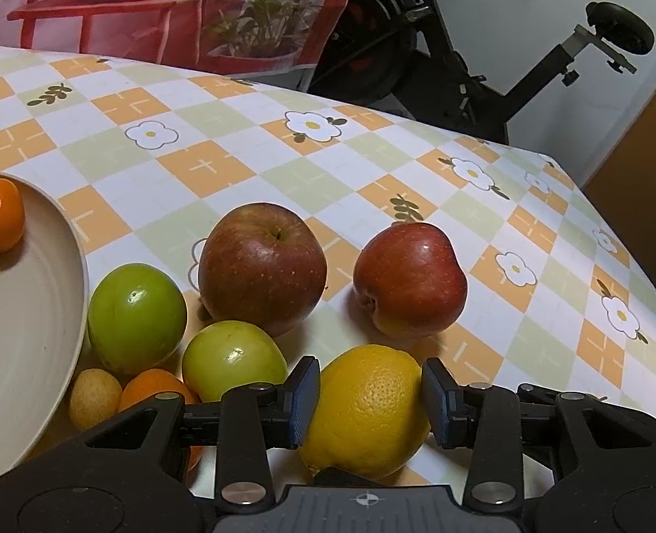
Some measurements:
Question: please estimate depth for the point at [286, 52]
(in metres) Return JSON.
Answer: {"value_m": 1.128}

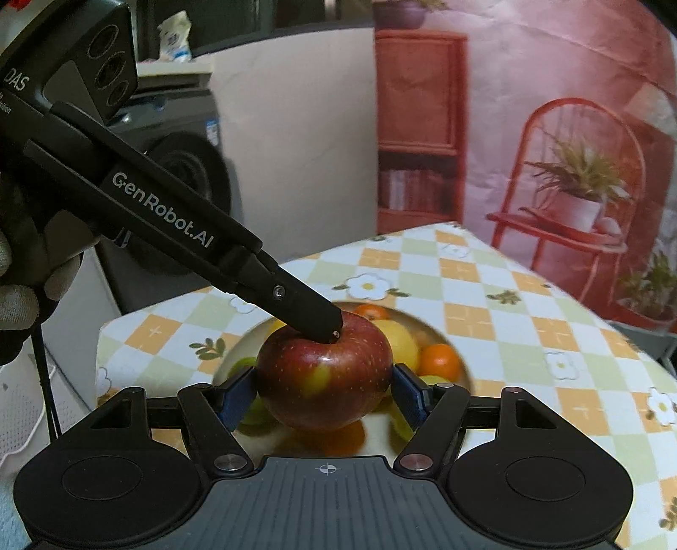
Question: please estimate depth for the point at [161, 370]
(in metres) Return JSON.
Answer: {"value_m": 0.269}

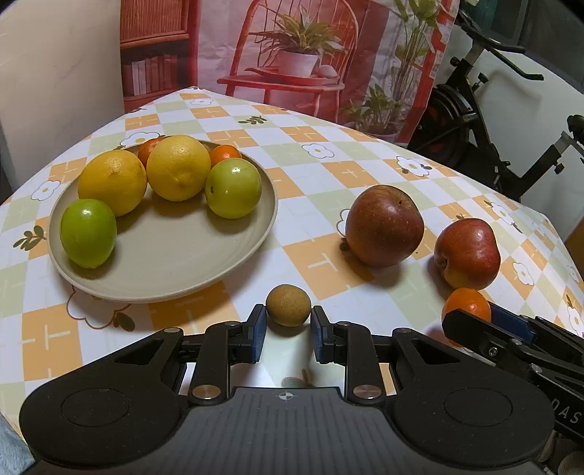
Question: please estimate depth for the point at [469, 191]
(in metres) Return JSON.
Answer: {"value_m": 0.369}

